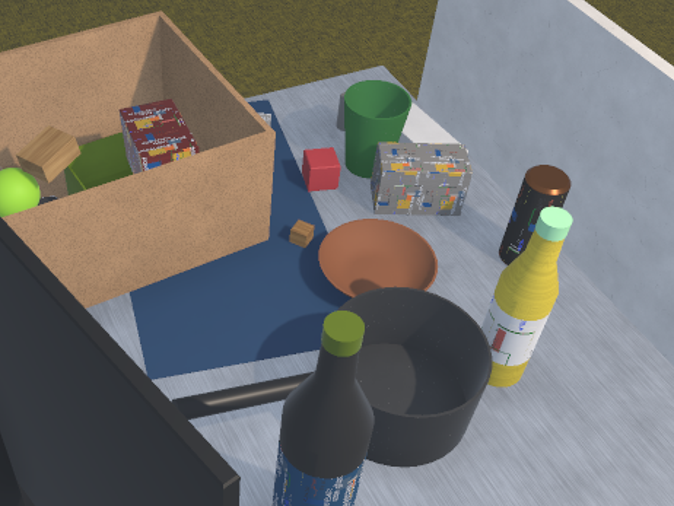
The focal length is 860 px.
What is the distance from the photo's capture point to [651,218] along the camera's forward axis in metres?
1.131

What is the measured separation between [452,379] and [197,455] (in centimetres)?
69.7

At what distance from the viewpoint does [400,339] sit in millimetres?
996

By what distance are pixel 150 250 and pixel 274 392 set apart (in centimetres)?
27.8

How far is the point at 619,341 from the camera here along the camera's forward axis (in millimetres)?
1048

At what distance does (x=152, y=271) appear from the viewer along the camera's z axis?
3.347 ft

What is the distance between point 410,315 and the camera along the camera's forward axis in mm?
968

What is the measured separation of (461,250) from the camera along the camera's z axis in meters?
1.132

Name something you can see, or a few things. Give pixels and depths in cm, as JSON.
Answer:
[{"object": "cup", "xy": [371, 129], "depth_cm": 114.4}, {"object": "bottle", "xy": [525, 299], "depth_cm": 88.1}, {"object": "pot", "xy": [396, 374], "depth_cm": 97.2}, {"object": "cube", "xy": [321, 169], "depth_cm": 115.9}]

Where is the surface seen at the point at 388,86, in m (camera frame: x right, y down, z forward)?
(0.069, -0.225, 1.193)

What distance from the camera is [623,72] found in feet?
3.637

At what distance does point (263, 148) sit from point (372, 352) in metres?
0.267

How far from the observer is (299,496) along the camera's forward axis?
2.397 ft

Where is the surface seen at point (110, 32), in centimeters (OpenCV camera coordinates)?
(-29.8, -29.0, 112.0)
